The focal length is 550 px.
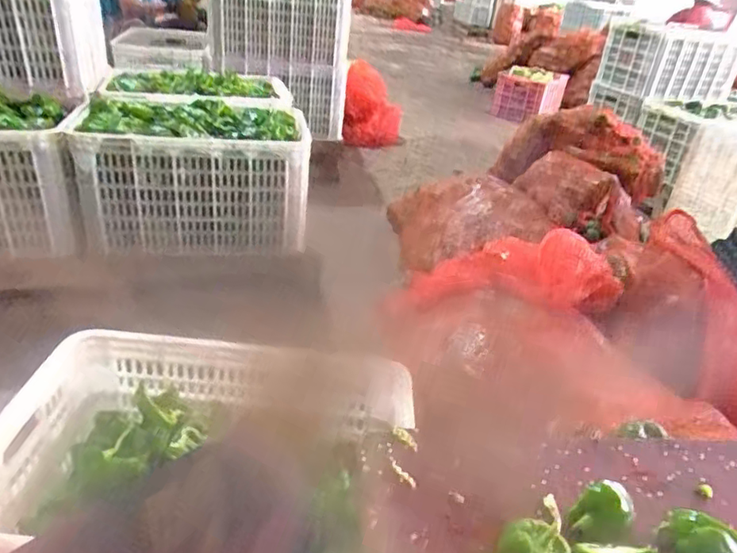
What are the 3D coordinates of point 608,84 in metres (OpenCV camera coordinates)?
(1.042, -0.832, 2.394)

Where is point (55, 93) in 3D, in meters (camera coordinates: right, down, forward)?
(-0.778, -0.456, 1.380)

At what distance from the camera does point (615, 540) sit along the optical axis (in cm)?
51.5

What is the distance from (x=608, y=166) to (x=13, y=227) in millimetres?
1632

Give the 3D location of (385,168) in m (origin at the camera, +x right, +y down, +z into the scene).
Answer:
(0.072, -0.443, 2.269)

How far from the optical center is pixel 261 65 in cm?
190.8

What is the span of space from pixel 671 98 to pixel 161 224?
1799 millimetres

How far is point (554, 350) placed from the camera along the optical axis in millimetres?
1090

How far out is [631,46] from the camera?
217.8 centimetres

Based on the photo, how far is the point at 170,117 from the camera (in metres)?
1.273

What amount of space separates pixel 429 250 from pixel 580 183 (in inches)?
23.22

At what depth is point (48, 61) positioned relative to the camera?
4.444 ft

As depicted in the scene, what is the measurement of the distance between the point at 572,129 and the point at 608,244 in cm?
70.2

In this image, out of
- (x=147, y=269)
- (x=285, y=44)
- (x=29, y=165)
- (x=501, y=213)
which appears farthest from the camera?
(x=285, y=44)

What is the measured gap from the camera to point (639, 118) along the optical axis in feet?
7.509

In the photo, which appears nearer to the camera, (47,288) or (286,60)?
(47,288)

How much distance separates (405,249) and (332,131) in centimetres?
67.2

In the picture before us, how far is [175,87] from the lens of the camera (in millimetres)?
1522

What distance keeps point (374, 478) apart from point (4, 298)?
3.426 feet

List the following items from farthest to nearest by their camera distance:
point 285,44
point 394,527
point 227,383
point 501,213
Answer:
1. point 285,44
2. point 501,213
3. point 227,383
4. point 394,527

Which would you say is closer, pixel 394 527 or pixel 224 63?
pixel 394 527

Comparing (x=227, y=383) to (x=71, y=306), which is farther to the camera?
(x=71, y=306)

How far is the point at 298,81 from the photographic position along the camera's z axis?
2007 mm
